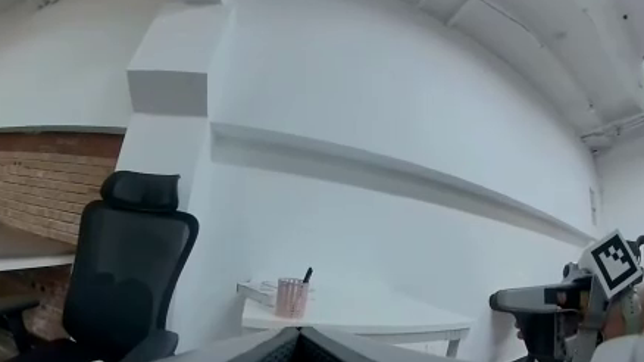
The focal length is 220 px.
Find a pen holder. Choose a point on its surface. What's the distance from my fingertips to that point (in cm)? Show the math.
Where the fingertips would meet: at (311, 316), depth ≈ 11.0 cm
Pen holder: at (290, 292), depth ≈ 55.5 cm
Ahead = object depth - fingertip depth = 55.5 - 11.0 = 44.5 cm
Right of the fingertips ≈ -2.4 cm
Down from the fingertips ≈ 14.8 cm
Distance = sqrt(ahead^2 + right^2 + down^2) = sqrt(44.5^2 + (-2.4)^2 + 14.8^2) = 47.0 cm
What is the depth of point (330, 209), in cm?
120.8
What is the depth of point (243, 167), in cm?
115.7
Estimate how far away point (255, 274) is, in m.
1.100
